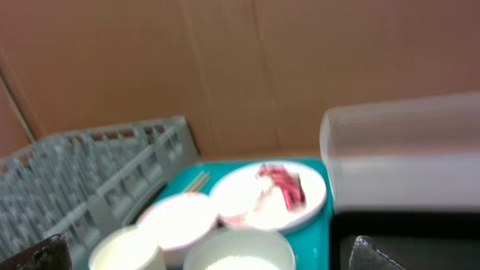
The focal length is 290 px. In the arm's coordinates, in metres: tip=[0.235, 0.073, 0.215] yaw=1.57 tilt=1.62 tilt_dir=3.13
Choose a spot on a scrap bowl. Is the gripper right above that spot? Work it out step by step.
Scrap bowl: at (240, 269)
Where the gripper would land: below the image
Error right in the image: about -0.012 m
Error up in the image: about 0.198 m
Image right, in the arm's axes = (cos(yaw), sin(yaw)) = (cos(1.57), sin(1.57)) = (0.001, 1.000)
Image up, in the arm's axes = (-sin(yaw), cos(yaw)) = (-1.000, 0.001)
Move = error right * image right + error up * image up = -0.012 * (0.001, 1.000) + 0.198 * (-1.000, 0.001) = (-0.198, -0.012) m
New position = tip + move = (0.235, 0.073) + (-0.198, -0.012) = (0.037, 0.061) m
Length of the move = sqrt((-0.198)^2 + (-0.012)^2) = 0.198 m
Lined up (within 0.02 m)? 0.198 >= 0.02, so no
